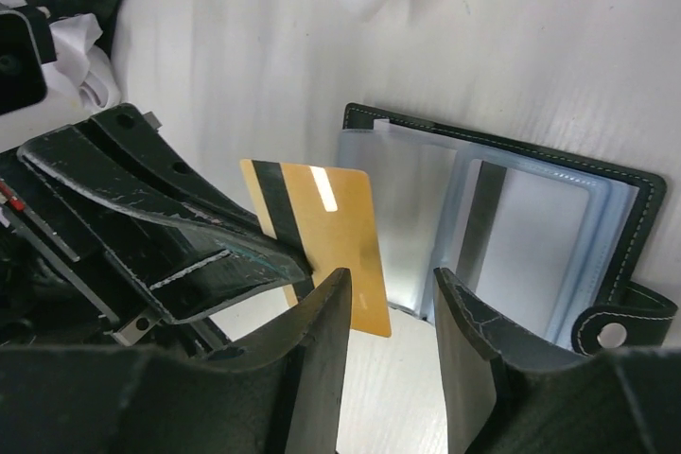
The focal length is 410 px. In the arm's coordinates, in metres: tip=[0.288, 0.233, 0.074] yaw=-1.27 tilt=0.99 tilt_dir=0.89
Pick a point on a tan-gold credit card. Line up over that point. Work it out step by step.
Tan-gold credit card: pixel (312, 200)
Where the gripper would land: (468, 253)
Error right in the picture: about -0.026 m
Error up in the picture: about 0.026 m
Picture right, in the arm's axes = (cos(yaw), sin(yaw)) = (cos(-1.27), sin(-1.27)) = (0.296, -0.955)
Picture up, in the arm's axes = (-sin(yaw), cos(yaw)) = (0.955, 0.296)
Move = error right * picture right + error up * picture up = -0.026 * (0.296, -0.955) + 0.026 * (0.955, 0.296) = (0.017, 0.033) m
New position = tip + move = (0.288, 0.233) + (0.017, 0.033) = (0.305, 0.266) m
Distance to move = sqrt(0.017^2 + 0.033^2) = 0.037 m
Lined up before moving (within 0.02 m)? 0.037 >= 0.02, so no
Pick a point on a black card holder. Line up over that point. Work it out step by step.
Black card holder: pixel (629, 316)
Where the gripper would land: (468, 253)
Error right in the picture: about 0.071 m
Error up in the picture: about -0.011 m
Picture right, in the arm's axes = (cos(yaw), sin(yaw)) = (cos(-1.27), sin(-1.27)) = (0.296, -0.955)
Picture up, in the arm's axes = (-sin(yaw), cos(yaw)) = (0.955, 0.296)
Move = error right * picture right + error up * picture up = 0.071 * (0.296, -0.955) + (-0.011) * (0.955, 0.296) = (0.011, -0.071) m
New position = tip + move = (0.288, 0.233) + (0.011, -0.071) = (0.299, 0.162) m
Distance to move = sqrt(0.011^2 + (-0.071)^2) = 0.072 m
Lined up before moving (within 0.02 m)? 0.072 >= 0.02, so no
